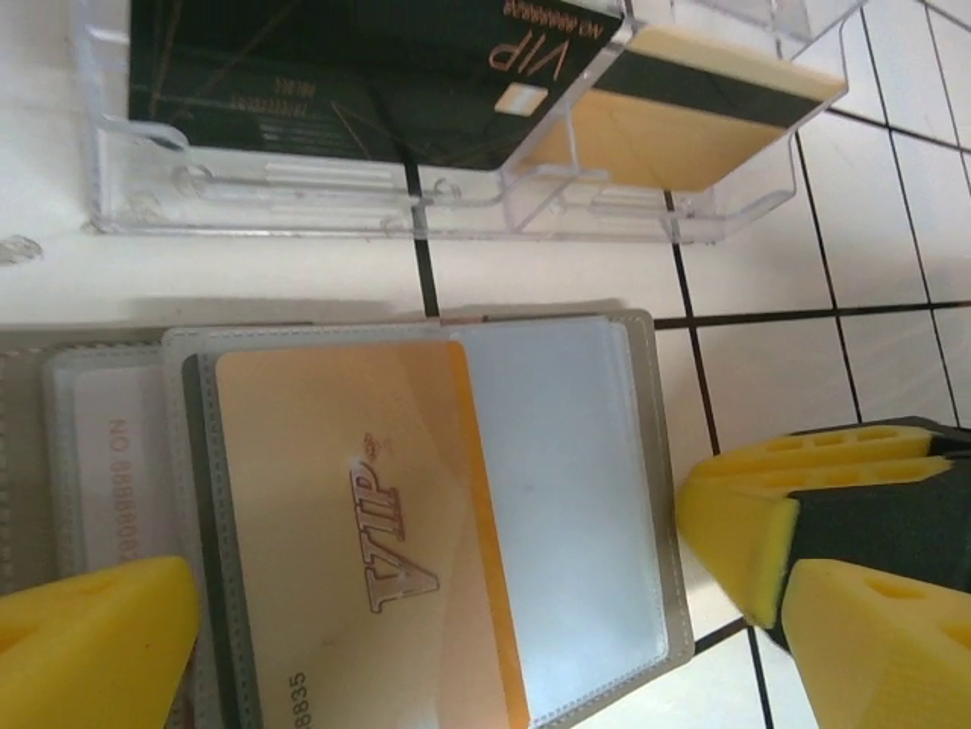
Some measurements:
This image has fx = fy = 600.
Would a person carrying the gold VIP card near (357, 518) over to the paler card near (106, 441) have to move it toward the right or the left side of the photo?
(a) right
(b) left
b
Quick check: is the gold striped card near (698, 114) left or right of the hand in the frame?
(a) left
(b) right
b
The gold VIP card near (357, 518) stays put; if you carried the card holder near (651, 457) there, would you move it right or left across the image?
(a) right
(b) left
b
